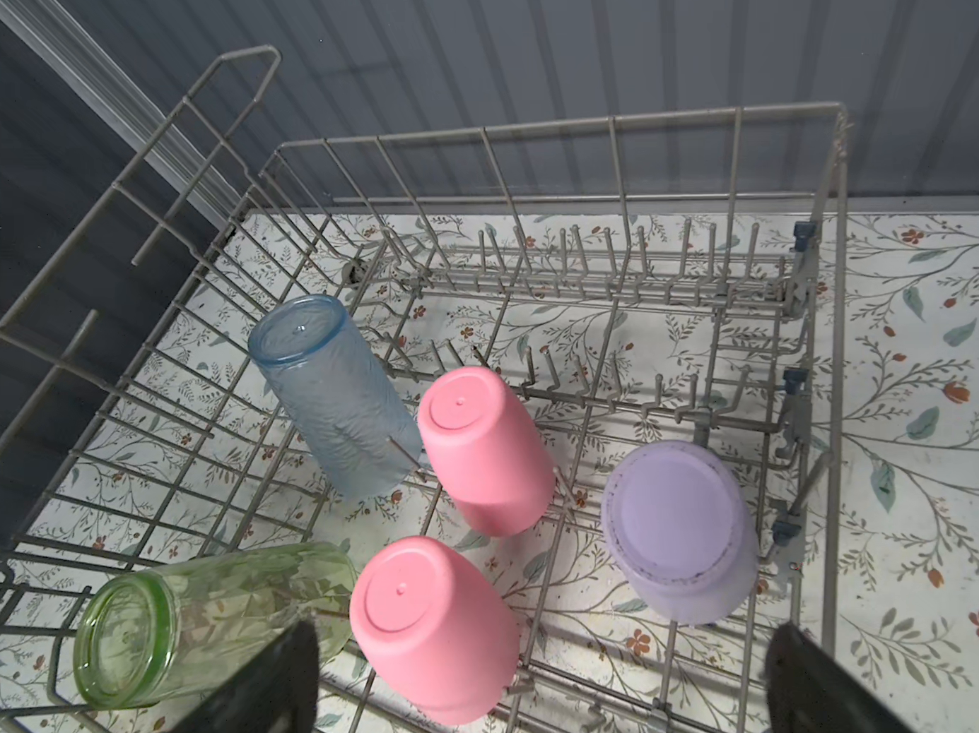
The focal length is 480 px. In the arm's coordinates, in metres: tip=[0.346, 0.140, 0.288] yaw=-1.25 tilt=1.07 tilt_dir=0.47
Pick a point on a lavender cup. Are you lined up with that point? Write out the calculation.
Lavender cup: at (677, 525)
Going straight down, the gripper lands at: (644, 693)
Gap right in the image ≈ 0.034 m
Gap up in the image ≈ 0.051 m
Image right, in the arm's axes = (cos(yaw), sin(yaw)) = (cos(-1.25), sin(-1.25)) = (0.315, -0.949)
Image up, in the arm's axes = (-sin(yaw), cos(yaw)) = (0.949, 0.315)
Move = gap right × image right + gap up × image up = 0.034 × (0.315, -0.949) + 0.051 × (0.949, 0.315) = (0.059, -0.016) m
New position = tip + move = (0.346, 0.140) + (0.059, -0.016) = (0.405, 0.124) m
Length of the move = √(0.059² + (-0.016)²) = 0.061 m
Lined up (within 0.02 m)? 0.061 ≥ 0.02, so no
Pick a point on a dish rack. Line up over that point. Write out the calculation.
Dish rack: at (601, 267)
Going straight down, the gripper lands at: (644, 693)
Gap right in the image ≈ 0.001 m
Gap up in the image ≈ 0.359 m
Image right, in the arm's axes = (cos(yaw), sin(yaw)) = (cos(-1.25), sin(-1.25)) = (0.315, -0.949)
Image up, in the arm's axes = (-sin(yaw), cos(yaw)) = (0.949, 0.315)
Move = gap right × image right + gap up × image up = 0.001 × (0.315, -0.949) + 0.359 × (0.949, 0.315) = (0.341, 0.112) m
New position = tip + move = (0.346, 0.140) + (0.341, 0.112) = (0.687, 0.252) m
Length of the move = √(0.341² + 0.112²) = 0.359 m
Lined up to begin with (within 0.02 m)? 0.359 ≥ 0.02, so no
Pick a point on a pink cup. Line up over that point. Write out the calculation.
Pink cup: at (437, 631)
Going straight down, the gripper lands at: (644, 693)
Gap right in the image ≈ -0.088 m
Gap up in the image ≈ 0.023 m
Image right, in the arm's axes = (cos(yaw), sin(yaw)) = (cos(-1.25), sin(-1.25)) = (0.315, -0.949)
Image up, in the arm's axes = (-sin(yaw), cos(yaw)) = (0.949, 0.315)
Move = gap right × image right + gap up × image up = -0.088 × (0.315, -0.949) + 0.023 × (0.949, 0.315) = (-0.006, 0.091) m
New position = tip + move = (0.346, 0.140) + (-0.006, 0.091) = (0.340, 0.231) m
Length of the move = √((-0.006)² + 0.091²) = 0.091 m
Lined up to begin with (within 0.02 m)? 0.091 ≥ 0.02, so no
